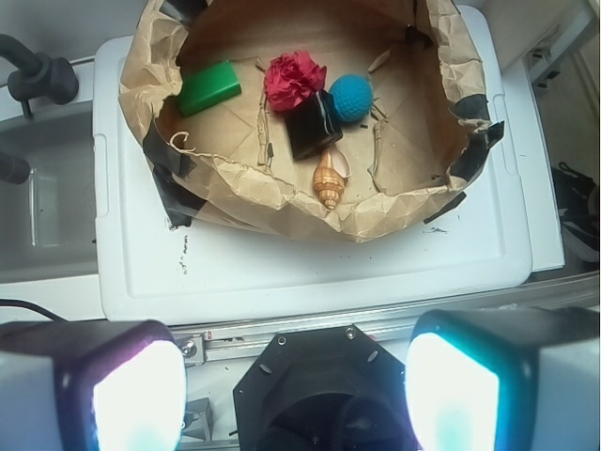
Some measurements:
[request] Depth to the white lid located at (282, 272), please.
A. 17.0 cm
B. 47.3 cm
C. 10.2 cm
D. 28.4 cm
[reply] D
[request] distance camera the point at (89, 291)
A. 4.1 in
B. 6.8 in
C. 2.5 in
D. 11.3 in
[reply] D
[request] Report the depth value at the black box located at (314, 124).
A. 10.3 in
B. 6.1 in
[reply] A
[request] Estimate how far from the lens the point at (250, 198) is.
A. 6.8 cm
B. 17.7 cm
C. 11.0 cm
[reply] B
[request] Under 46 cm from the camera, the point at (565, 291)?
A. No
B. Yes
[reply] B
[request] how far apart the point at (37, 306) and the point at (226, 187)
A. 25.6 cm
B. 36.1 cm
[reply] A
